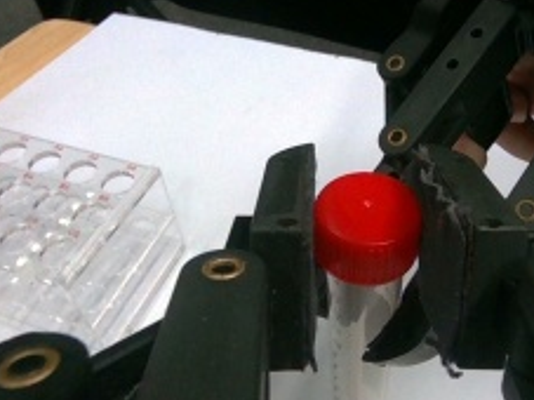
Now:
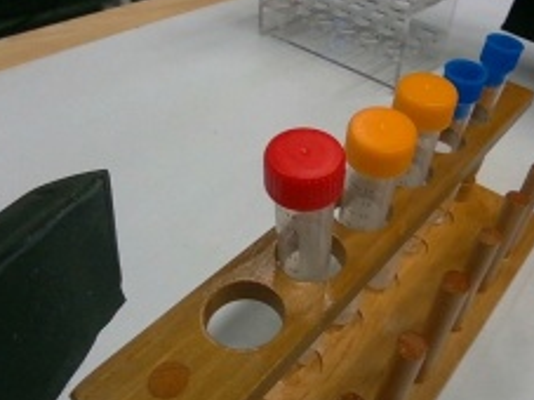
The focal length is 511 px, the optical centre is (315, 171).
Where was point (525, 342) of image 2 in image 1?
out of view
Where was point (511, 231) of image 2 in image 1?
out of view
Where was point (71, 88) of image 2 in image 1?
out of view
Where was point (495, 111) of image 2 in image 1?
out of view
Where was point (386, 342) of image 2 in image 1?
out of view
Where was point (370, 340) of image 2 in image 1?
out of view
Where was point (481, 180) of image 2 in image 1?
out of view
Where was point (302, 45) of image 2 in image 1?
out of view
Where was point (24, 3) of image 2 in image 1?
out of view
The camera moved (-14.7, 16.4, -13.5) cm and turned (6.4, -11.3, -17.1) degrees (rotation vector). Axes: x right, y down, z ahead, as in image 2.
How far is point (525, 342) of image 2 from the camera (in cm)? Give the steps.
In image 1: out of view, so can't triangulate
Estimated depth ≈ 24.4 cm
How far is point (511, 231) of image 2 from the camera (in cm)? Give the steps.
In image 1: out of view, so can't triangulate
Estimated depth ≈ 21.8 cm
